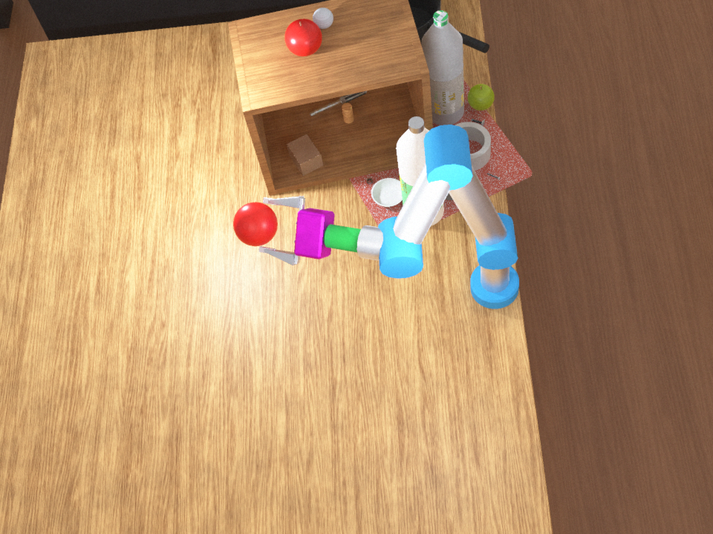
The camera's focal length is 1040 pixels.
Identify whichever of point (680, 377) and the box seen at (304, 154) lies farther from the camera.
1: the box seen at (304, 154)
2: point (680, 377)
2
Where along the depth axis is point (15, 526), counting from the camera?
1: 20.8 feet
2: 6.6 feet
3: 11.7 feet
2
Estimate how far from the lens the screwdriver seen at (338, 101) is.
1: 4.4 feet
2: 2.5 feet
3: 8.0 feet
3
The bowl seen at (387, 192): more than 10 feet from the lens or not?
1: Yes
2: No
2
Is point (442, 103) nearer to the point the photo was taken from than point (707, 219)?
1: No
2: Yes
2
